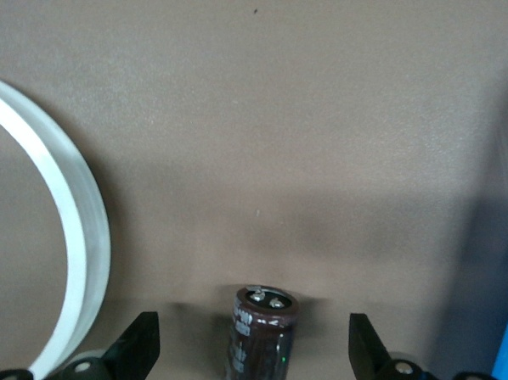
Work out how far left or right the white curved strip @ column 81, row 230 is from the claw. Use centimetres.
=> 6.5 cm to the left
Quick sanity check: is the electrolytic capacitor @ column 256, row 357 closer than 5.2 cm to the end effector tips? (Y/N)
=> Y
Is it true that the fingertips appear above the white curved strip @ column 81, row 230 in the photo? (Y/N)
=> N
